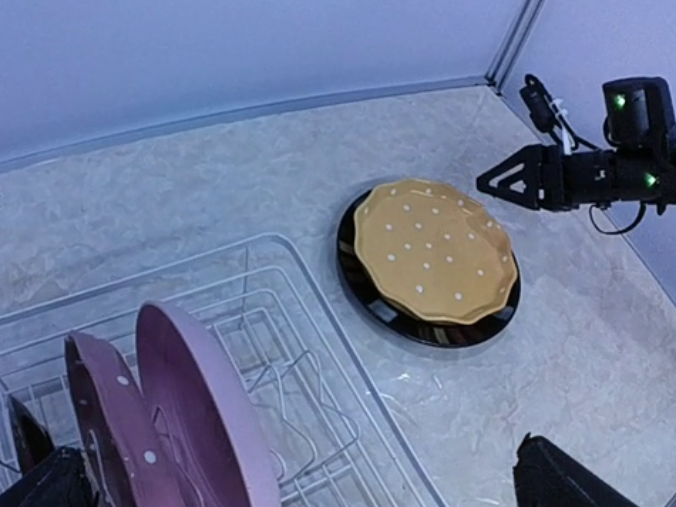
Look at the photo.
between the pink plate near (244, 503) and the dish rack near (357, 493), the one closer to the fingertips is the pink plate.
Which way the pink plate near (244, 503) moves to reach the black plate near (430, 333), left or right in the image: right.
Considering only the image's vertical axis, the way the black plate near (430, 333) lies from the dish rack near (357, 493) is up.
toward the black plate near (430, 333), the camera-relative depth direction for the pink plate near (244, 503): farther
